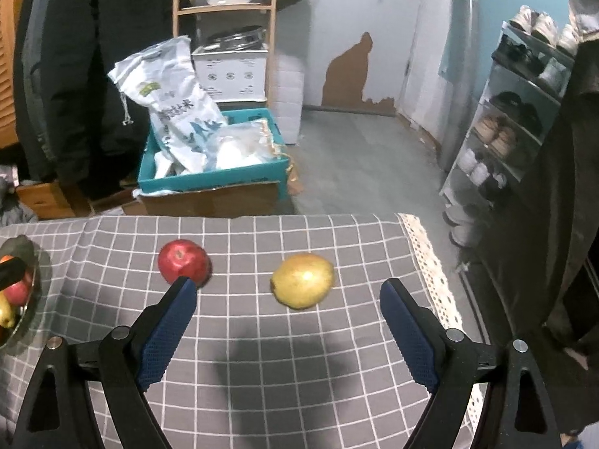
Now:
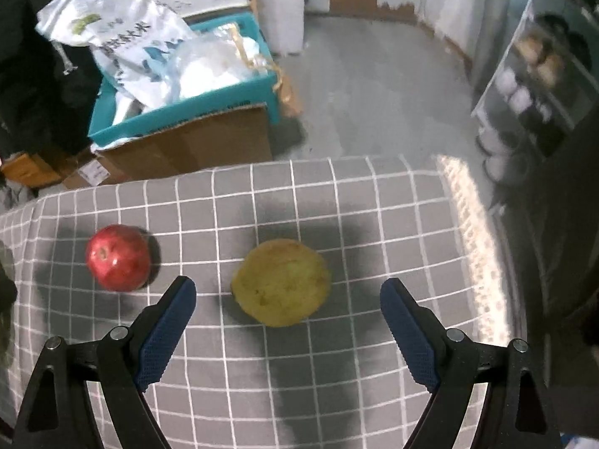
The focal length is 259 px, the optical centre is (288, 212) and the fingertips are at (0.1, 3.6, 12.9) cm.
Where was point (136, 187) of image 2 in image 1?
[196, 221]
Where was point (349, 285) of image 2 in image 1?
[343, 290]
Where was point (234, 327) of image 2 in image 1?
[266, 316]
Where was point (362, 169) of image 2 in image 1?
[349, 221]
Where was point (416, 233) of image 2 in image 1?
[385, 258]
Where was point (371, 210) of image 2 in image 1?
[355, 245]
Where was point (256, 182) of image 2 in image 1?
[283, 226]
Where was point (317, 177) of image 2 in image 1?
[322, 225]
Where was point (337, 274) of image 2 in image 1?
[335, 283]
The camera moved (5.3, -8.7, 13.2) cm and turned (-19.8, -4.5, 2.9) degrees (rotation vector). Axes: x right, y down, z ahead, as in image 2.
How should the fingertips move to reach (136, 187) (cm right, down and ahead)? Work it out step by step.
Match in image 1: (196, 221)
Lens distortion: too large to triangulate
Depth by eye ≈ 25.5 cm
Right of the camera ≈ -17.2 cm
Down from the camera ≈ -2.9 cm
From the fingertips = (right, down, depth) - fingertips = (-17.2, -2.9, 25.5) - (0.1, 3.6, 12.9) = (-17.3, -6.5, 12.6) cm
Would closing now pinch that exact spot? no
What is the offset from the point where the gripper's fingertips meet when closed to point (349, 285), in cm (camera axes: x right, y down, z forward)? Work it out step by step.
Match in image 1: (343, 290)
Lens distortion: small
With the camera's turn undone = (343, 290) rotated by (19.8, 4.5, -2.9) degrees = (364, 196)
Parallax in y = 196 - 285 = -89 px
Pixels from centre = 196 - 212 = -16 px
Depth = (focal length · move down - pixels from centre · move ahead) / parallax = (259 · (-8.7) - (-16) · 13.2) / (-89) = (-2253.3 - (-211.2)) / (-89) = -2042.1 / (-89) = 22.9 cm
Right of the camera ≈ 5.7 cm
Down from the camera ≈ 6.8 cm
From the fingertips = (right, down, depth) - fingertips = (5.7, 6.8, 22.9) - (0.1, 3.6, 12.9) = (5.6, 3.2, 10.0) cm
Would closing now pinch that exact spot? no
